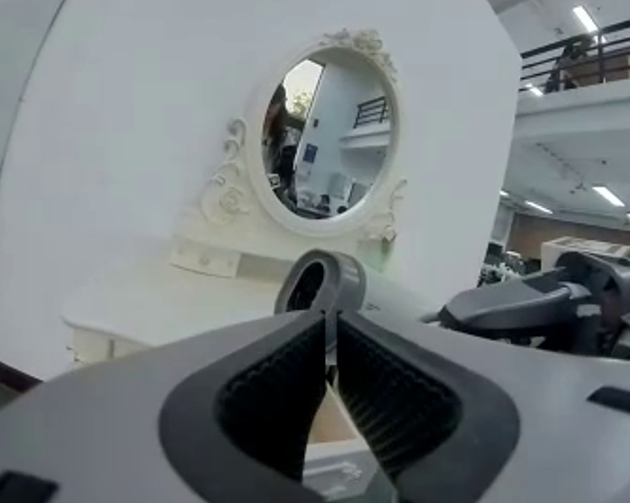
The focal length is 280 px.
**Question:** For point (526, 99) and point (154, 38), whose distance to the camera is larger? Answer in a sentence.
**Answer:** Depth comparison of point (526, 99) and point (154, 38): the farther is point (526, 99).

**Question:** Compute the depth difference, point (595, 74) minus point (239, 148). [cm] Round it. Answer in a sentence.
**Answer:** Along the depth axis, point (595, 74) lies beyond point (239, 148) by 87 centimetres.

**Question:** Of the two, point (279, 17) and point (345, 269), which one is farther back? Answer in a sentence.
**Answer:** Between point (279, 17) and point (345, 269), the object deeper in the scene is point (279, 17).

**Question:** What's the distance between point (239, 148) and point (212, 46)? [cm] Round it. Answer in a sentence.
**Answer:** Point (239, 148) and point (212, 46) sit about 31 centimetres from each other.

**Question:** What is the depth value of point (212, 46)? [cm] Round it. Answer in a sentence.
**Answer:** The distance between the lens and point (212, 46) is 64 centimetres.

